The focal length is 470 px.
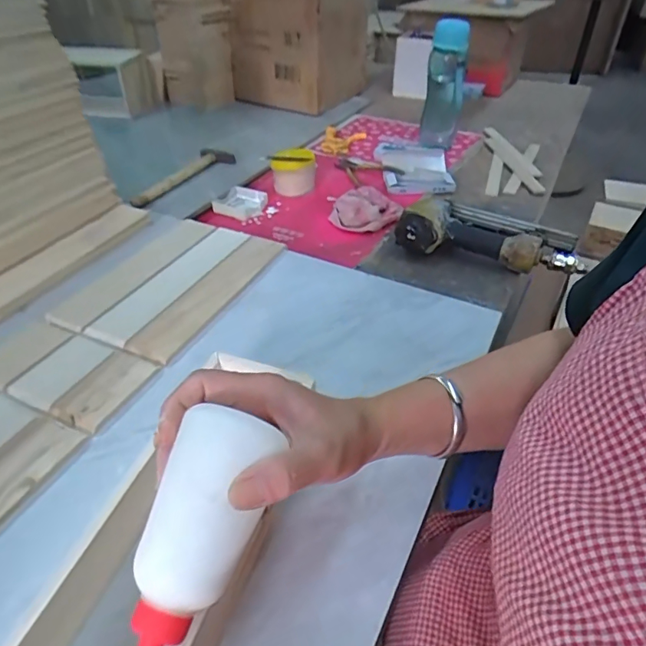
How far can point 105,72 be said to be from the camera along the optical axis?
4.028ft

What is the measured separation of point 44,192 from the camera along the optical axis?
2.141 feet

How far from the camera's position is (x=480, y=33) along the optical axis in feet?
4.180

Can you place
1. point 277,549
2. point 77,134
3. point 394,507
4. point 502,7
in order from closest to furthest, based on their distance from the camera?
point 277,549, point 394,507, point 77,134, point 502,7

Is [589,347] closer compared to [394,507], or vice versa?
[589,347]

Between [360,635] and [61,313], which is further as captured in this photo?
[61,313]

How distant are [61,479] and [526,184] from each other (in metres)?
0.870

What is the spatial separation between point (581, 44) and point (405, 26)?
1388 millimetres

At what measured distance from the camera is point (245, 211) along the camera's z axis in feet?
2.729

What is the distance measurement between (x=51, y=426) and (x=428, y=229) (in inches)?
20.14

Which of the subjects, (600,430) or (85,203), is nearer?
(600,430)

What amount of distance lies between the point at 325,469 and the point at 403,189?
699mm

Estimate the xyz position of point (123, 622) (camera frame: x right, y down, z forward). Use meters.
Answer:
(-0.138, 0.207, 0.328)

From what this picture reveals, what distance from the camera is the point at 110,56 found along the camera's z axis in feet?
3.717

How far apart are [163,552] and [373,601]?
172 mm

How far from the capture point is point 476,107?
4.372 feet

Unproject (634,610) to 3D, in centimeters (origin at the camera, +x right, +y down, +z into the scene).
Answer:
(9.8, 9.1, 15.0)

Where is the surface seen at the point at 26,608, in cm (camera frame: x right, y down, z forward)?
(-20.7, 19.9, 33.2)

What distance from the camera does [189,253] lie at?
2.189 feet

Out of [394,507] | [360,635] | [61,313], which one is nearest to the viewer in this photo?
[360,635]

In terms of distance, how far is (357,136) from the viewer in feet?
3.566

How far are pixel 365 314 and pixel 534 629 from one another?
0.421 m

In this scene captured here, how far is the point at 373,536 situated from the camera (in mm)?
373
